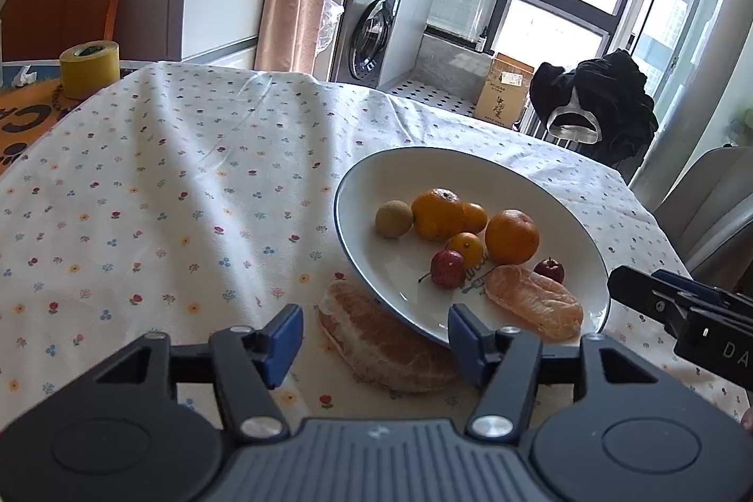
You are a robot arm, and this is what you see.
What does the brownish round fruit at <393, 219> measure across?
2.7cm.

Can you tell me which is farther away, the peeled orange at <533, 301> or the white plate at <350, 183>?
The white plate.

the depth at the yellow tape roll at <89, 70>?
34.0cm.

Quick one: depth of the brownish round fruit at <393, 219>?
27.1cm.

